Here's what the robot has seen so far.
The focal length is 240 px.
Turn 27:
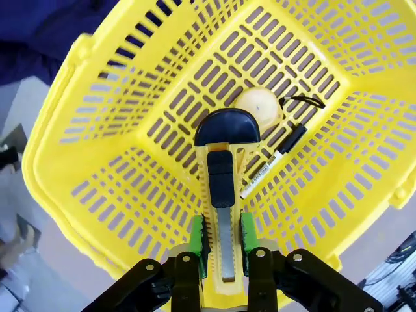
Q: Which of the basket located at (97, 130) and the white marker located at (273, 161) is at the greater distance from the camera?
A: The white marker.
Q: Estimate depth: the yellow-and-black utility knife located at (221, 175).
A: 12.4 cm.
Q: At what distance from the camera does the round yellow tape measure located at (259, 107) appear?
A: 29.0 cm.
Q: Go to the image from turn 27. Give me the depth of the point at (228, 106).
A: 31.5 cm.
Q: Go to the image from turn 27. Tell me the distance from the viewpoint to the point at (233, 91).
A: 31.1 cm.
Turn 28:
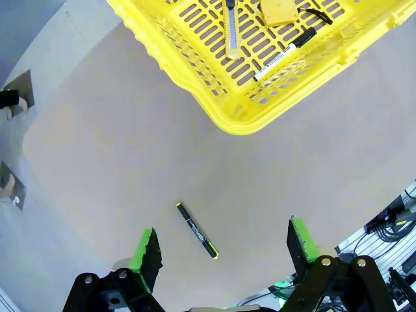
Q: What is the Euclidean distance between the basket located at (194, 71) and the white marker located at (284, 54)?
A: 20.2 cm.
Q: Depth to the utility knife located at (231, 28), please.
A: 32.7 cm.
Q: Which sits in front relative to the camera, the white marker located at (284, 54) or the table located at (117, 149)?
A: The white marker.
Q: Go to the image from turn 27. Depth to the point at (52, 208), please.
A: 17.2 cm.
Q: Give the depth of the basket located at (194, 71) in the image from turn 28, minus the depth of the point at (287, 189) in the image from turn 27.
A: -7.5 cm.
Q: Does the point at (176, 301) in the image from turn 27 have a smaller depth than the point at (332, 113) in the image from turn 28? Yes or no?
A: Yes.
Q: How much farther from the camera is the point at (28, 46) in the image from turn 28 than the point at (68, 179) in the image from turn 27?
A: 105.9 cm.
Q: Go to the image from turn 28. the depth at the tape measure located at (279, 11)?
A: 30.4 cm.
